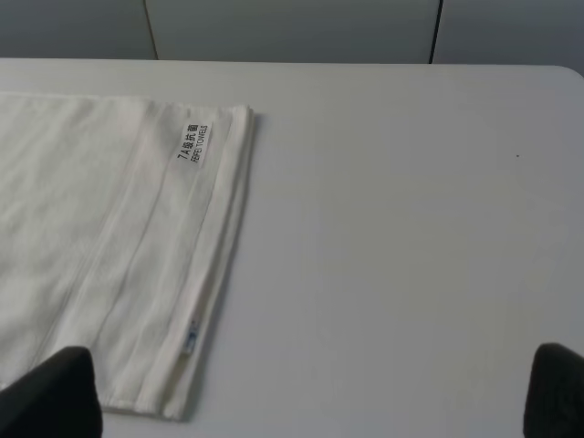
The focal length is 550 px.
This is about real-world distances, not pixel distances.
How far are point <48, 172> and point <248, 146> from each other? Just about 18.9 centimetres.
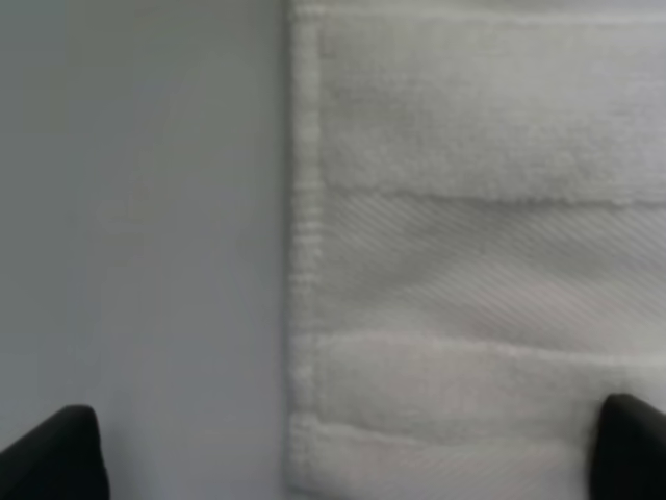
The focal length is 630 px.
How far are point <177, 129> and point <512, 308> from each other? Just about 6.8 centimetres.
